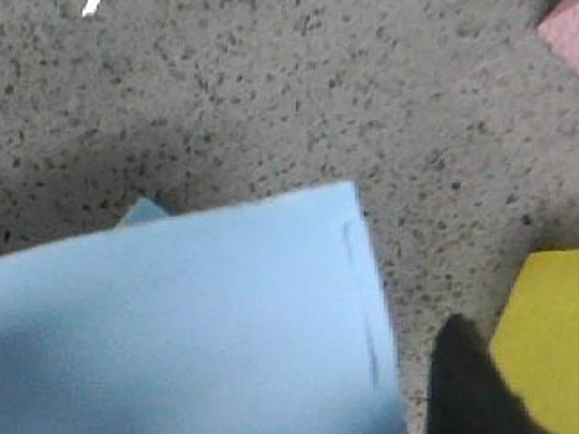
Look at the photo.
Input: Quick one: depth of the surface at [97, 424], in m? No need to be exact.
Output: 0.11 meters.
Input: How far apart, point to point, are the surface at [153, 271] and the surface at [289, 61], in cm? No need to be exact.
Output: 15 centimeters.
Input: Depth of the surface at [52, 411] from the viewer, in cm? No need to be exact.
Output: 11 centimeters.
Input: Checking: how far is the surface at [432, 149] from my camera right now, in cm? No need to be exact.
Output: 25 centimeters.
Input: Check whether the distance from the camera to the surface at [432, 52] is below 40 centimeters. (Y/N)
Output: Y.
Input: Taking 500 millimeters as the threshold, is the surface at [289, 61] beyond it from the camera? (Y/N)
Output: N.
